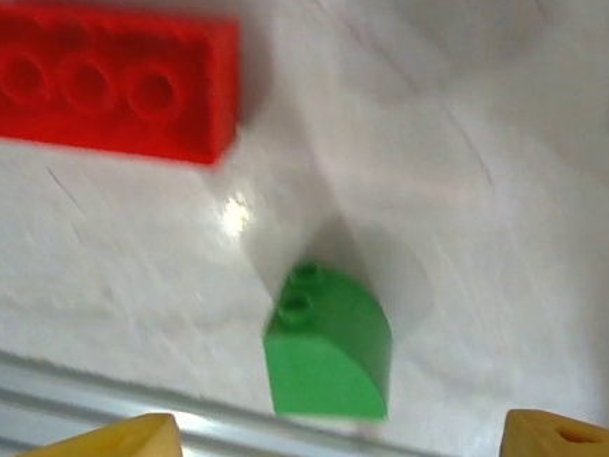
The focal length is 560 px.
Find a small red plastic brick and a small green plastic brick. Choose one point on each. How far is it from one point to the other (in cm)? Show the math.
Small red plastic brick: at (85, 76), depth ≈ 12.8 cm
Small green plastic brick: at (329, 343), depth ≈ 14.0 cm
Offset across the image ≈ 8.6 cm
Depth offset = 14.0 - 12.8 = 1.2 cm
Distance = sqrt(offset across the image^2 + depth offset^2) = sqrt(8.6^2 + 1.2^2) = 8.7 cm
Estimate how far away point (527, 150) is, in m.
0.140
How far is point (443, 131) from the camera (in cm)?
14.1
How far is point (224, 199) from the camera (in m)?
0.160
